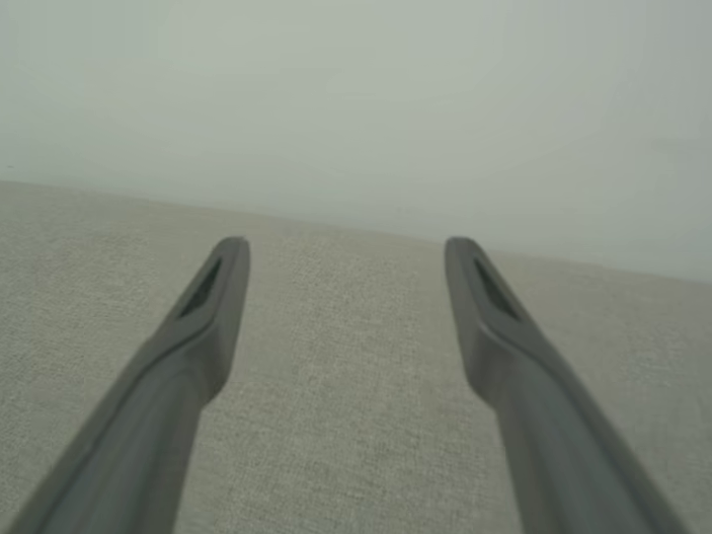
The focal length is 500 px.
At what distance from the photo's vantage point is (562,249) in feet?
1.946

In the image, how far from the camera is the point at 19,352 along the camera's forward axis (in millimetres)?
306

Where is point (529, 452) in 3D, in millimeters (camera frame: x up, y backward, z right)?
(-25, -69, 23)

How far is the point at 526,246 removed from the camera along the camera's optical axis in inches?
23.73

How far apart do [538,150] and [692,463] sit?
0.362 metres

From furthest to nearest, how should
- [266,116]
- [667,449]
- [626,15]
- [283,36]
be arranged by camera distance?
[266,116] > [283,36] > [626,15] > [667,449]

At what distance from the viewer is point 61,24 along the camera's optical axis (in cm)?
59.8

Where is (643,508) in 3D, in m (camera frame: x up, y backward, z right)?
(-0.027, -0.058, 0.033)

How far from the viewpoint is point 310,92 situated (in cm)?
56.6

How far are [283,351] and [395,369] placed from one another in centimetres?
7.1

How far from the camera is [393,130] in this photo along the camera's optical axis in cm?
56.7

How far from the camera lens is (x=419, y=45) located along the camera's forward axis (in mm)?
510

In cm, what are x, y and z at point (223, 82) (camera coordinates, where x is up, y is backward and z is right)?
(22.8, -58.6, -16.4)

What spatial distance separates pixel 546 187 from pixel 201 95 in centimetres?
43.3

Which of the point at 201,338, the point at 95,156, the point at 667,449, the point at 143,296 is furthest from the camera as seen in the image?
the point at 95,156

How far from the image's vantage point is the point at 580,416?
0.069 metres

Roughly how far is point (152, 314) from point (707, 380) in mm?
359

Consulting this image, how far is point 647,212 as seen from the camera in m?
0.546

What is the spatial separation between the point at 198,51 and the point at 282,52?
110mm

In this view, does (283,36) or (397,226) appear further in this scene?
(397,226)

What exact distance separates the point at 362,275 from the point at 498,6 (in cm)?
31.0

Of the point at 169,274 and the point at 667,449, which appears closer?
the point at 667,449

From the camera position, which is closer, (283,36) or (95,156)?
(283,36)
